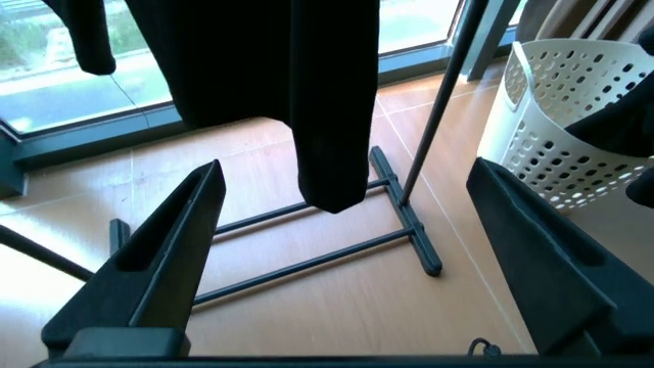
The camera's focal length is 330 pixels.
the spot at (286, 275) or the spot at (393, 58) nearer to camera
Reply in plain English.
the spot at (286, 275)
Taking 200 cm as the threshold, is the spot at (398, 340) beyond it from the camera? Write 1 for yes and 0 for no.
0
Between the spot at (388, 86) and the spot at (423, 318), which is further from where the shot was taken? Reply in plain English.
The spot at (388, 86) is the farther one.
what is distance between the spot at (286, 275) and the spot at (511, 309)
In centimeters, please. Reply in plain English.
About 61.5 cm apart.
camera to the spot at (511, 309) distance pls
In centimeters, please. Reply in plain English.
Roughly 87.7 cm.
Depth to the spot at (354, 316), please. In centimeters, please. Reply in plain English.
Roughly 87.7 cm.
